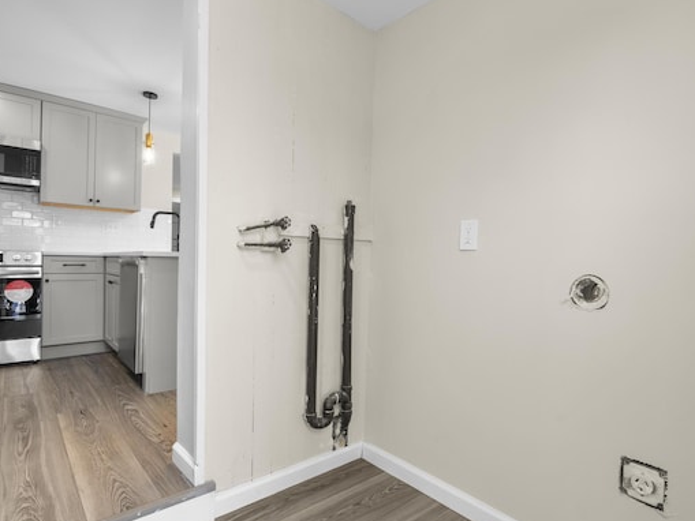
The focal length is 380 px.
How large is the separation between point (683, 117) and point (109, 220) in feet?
14.8

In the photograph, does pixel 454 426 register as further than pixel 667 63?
Yes

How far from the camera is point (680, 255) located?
113 cm

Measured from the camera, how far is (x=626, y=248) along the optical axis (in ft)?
4.01

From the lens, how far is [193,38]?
4.99 feet

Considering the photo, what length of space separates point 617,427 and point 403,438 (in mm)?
927

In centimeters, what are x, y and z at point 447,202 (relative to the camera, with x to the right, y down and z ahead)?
(44, -26, 172)

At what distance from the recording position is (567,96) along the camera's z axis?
1.36 metres

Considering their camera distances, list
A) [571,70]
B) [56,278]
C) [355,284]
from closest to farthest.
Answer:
[571,70] < [355,284] < [56,278]

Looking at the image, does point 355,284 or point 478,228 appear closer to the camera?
point 478,228

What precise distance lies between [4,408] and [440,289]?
8.59 feet

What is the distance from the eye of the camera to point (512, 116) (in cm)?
150

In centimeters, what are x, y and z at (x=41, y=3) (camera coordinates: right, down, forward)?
(-169, -142, 211)

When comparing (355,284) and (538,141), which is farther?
(355,284)

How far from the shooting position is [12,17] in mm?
2249

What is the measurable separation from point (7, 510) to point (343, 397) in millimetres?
1358

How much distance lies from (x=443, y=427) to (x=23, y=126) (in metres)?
4.08

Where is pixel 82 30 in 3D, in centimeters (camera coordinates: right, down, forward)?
(-163, -142, 236)

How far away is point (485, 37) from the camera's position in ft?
5.24

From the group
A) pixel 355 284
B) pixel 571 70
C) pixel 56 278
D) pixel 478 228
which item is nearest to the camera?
pixel 571 70

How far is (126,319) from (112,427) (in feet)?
3.18

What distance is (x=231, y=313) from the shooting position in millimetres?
1574

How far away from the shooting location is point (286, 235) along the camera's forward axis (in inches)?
67.9
